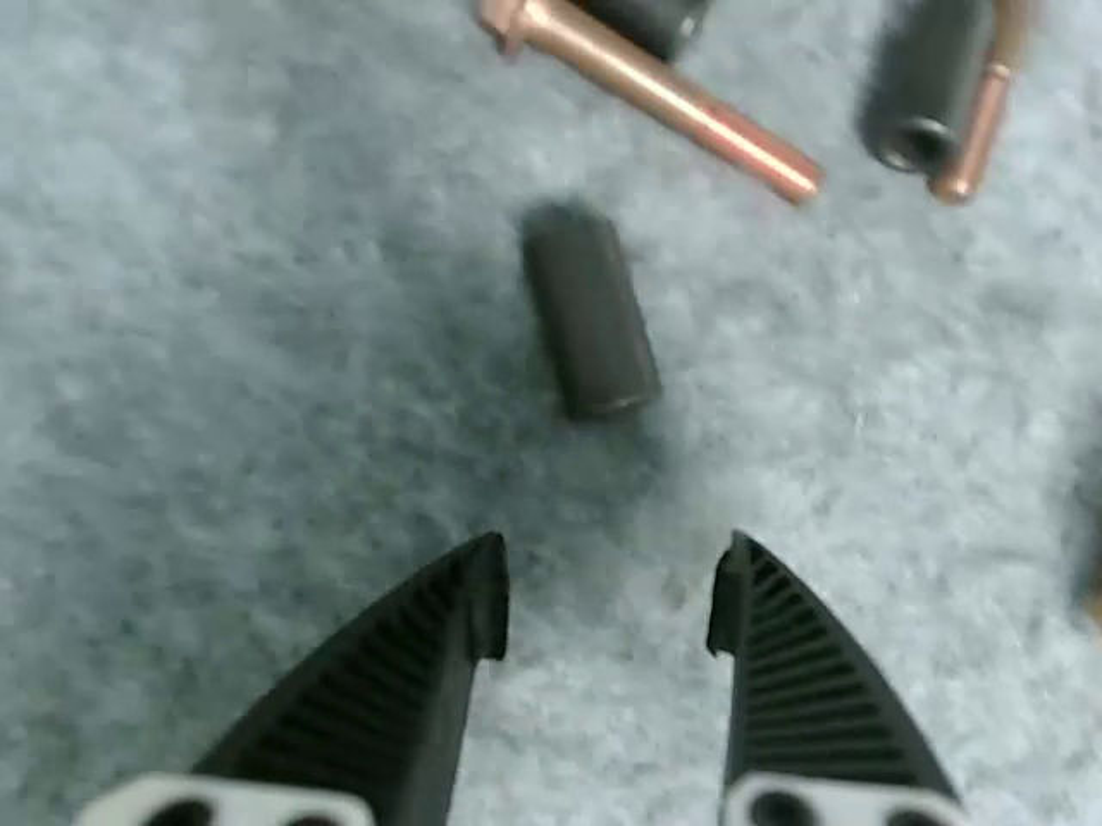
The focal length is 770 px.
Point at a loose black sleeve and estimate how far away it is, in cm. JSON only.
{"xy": [589, 310], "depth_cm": 13.5}
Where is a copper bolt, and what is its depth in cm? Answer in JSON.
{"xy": [644, 78], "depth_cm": 14.6}
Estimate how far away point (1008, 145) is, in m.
0.173
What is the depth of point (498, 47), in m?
0.147
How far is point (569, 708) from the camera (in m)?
0.135
